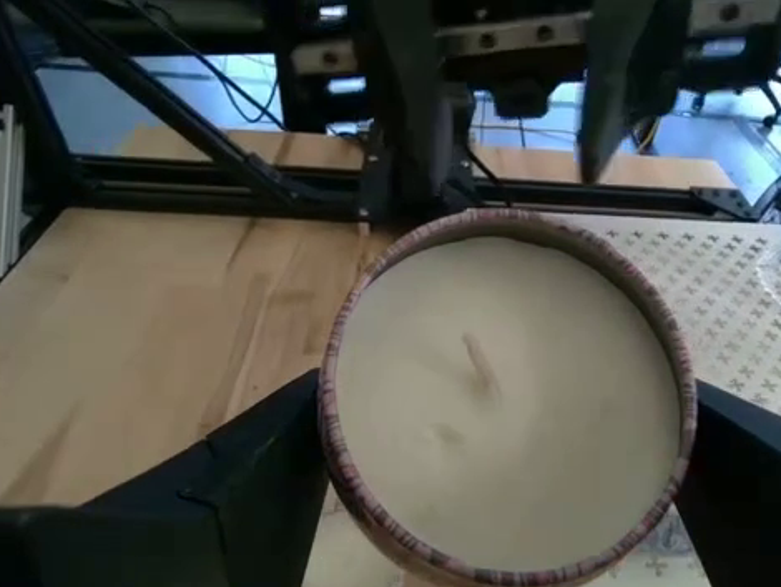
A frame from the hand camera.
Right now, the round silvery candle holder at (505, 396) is 2.7 cm from the gripper tips.
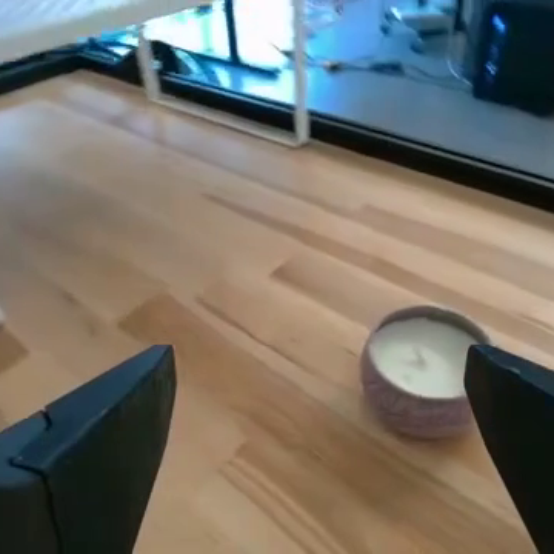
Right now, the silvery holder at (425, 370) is 13.7 cm from the gripper tips.
